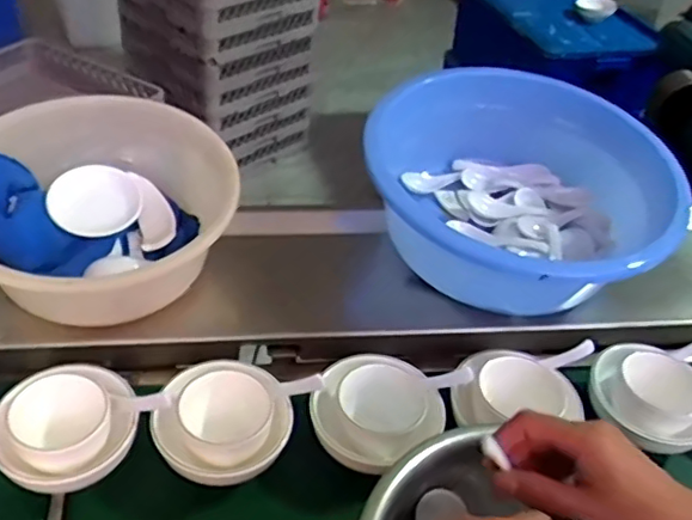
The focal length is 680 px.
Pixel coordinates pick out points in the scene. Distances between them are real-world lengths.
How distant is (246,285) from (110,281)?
0.700ft

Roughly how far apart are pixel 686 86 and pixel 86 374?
3.690 feet

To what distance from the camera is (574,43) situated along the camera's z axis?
5.586ft

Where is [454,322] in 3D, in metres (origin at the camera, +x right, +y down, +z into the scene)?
(0.112, 0.064, 0.710)

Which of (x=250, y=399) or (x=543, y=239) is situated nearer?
(x=250, y=399)

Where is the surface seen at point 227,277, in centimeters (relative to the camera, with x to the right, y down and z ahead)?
(-13.3, 2.0, 76.1)

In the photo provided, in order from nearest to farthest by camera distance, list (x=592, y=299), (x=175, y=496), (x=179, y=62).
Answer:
(x=175, y=496) < (x=592, y=299) < (x=179, y=62)

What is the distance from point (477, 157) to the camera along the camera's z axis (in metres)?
0.841

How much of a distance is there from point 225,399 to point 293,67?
177.8cm

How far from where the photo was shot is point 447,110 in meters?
0.795

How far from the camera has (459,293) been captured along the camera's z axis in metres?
0.696

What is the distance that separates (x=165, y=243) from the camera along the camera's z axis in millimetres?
696

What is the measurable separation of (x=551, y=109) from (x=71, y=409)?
59.7cm

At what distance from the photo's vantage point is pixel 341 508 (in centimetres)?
56.1

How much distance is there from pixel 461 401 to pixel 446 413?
17 millimetres

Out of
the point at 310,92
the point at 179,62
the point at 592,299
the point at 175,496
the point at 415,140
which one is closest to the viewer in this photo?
the point at 175,496

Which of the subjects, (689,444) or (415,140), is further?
(415,140)

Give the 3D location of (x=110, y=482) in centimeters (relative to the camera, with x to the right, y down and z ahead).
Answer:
(-19.2, 18.1, 54.6)

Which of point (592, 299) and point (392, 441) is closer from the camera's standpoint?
point (392, 441)

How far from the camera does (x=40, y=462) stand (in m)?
0.518

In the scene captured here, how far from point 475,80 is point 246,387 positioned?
437 mm

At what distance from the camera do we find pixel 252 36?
2.012m

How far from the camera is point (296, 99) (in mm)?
2275
